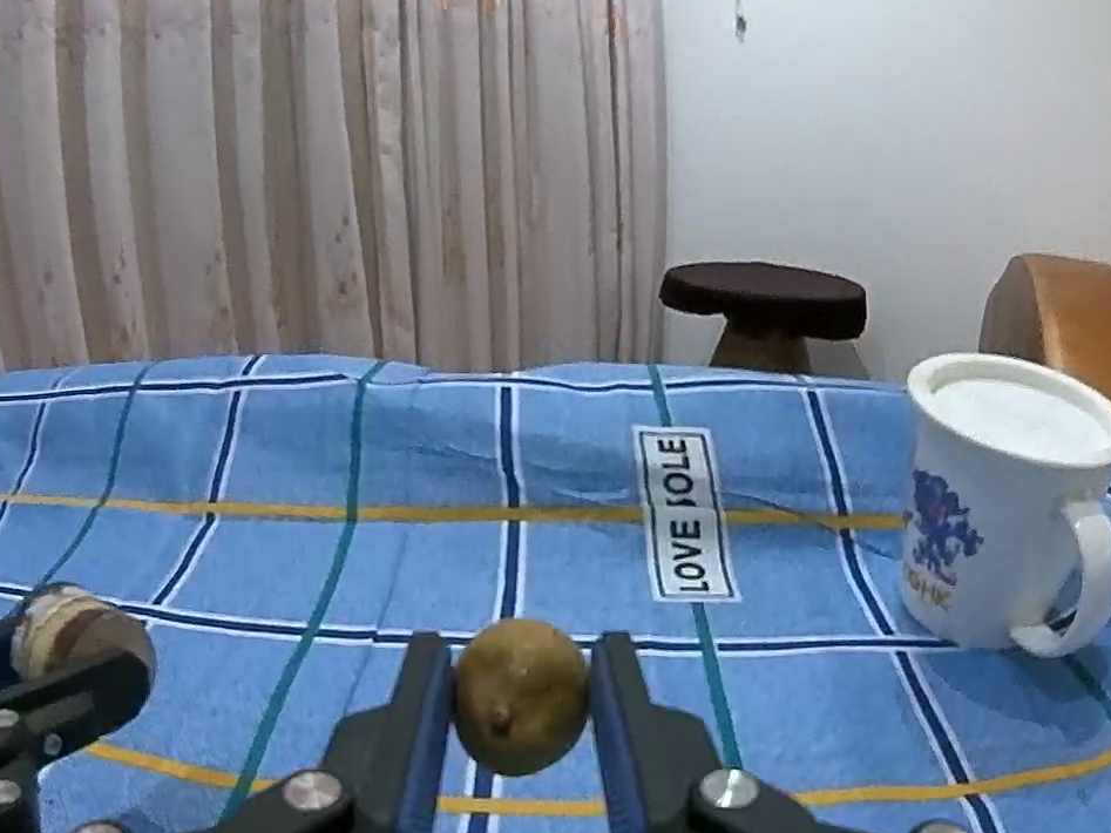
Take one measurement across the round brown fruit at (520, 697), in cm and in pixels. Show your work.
Actual size ≈ 2.8 cm
Edge pixels: (520, 618), (520, 776)
Apparent size = 776 - 618 = 158 px
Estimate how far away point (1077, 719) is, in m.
0.192
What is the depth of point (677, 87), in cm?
223.7
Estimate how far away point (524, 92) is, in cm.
180.2
